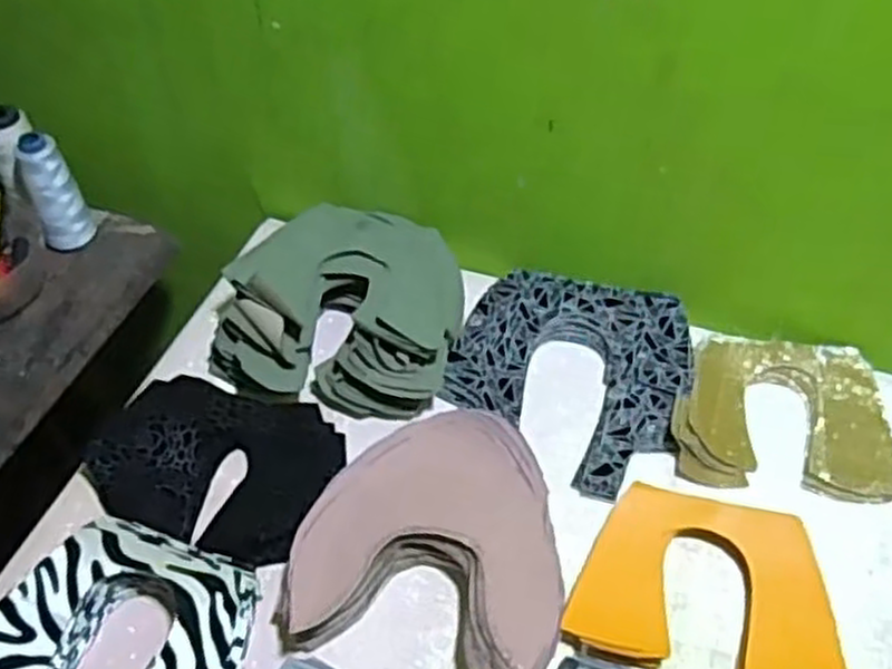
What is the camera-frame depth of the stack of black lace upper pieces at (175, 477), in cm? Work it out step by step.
Edges: (110, 419), (318, 497)
Physical size parallel to the image plane: about 16.3 cm
Size in pixels = sqrt((318 - 110)^2 + (497 - 419)^2) = 222 px
Focal length: about 880 px
Distance from the camera = focal length * physical size / size in pixels = 880 * 16.3 / 222 = 64.6 cm
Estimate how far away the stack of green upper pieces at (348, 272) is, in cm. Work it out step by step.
Edges: (217, 312), (464, 312)
Physical size parallel to the image plane: about 20.2 cm
Size in pixels = 464 - 217 = 247 px
Distance from the camera = focal length * physical size / size in pixels = 880 * 20.2 / 247 = 72.0 cm
